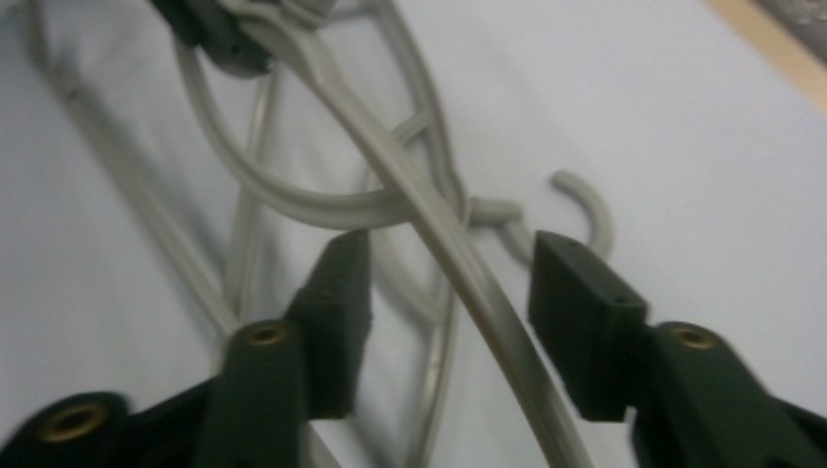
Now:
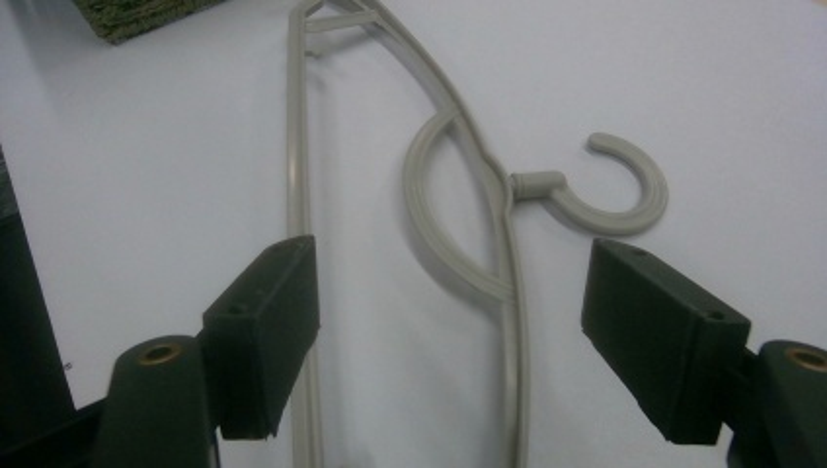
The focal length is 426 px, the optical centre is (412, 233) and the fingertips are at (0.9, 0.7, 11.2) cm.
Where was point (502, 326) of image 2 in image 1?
[430, 349]
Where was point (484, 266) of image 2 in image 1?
[427, 284]
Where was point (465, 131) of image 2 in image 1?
[437, 141]
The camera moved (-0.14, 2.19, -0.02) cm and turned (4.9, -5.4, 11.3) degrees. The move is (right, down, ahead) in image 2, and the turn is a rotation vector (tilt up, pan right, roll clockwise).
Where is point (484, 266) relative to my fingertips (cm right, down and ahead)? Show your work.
In image 1: (427, 284)
Lens distortion: small
Without the rotation = (427, 284) rotated by (-4.9, 5.4, -11.3) degrees = (481, 314)
Parallax in y = 314 - 266 = 48 px
Pixels from centre = 314 - 233 = 81 px
Depth = (focal length * move down - pixels from centre * move ahead) / parallax = (426 * 2.19 - 81 * (-0.02)) / 48 = (932.94 - (-1.62)) / 48 = 934.56 / 48 = 19.5 cm
Right of the camera = (x - centre x) * depth / focal length = (484 - 412) * 19.5 / 426 = 3.3 cm
Down from the camera = (y - centre y) * depth / focal length = (266 - 233) * 19.5 / 426 = 1.5 cm
From the fingertips = (right, down, depth) - fingertips = (3.3, 1.5, 19.5) - (0.9, 0.7, 11.2) = (2.4, 0.8, 8.3) cm
Between the fingers? no
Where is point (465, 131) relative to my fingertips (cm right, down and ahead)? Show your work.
In image 1: (437, 141)
Lens distortion: small
Without the rotation = (437, 141) rotated by (-4.9, 5.4, -11.3) degrees = (462, 171)
Parallax in y = 171 - 131 = 40 px
Pixels from centre = 171 - 233 = -62 px
Depth = (focal length * move down - pixels from centre * move ahead) / parallax = (426 * 2.19 - (-62) * (-0.02)) / 40 = (932.94 - 1.24) / 40 = 931.7 / 40 = 23.3 cm
Right of the camera = (x - centre x) * depth / focal length = (465 - 412) * 23.3 / 426 = 2.9 cm
Down from the camera = (y - centre y) * depth / focal length = (131 - 233) * 23.3 / 426 = -5.6 cm
From the fingertips = (right, down, depth) - fingertips = (2.9, -5.6, 23.3) - (0.9, 0.7, 11.2) = (2.0, -6.3, 12.1) cm
Between the fingers? no
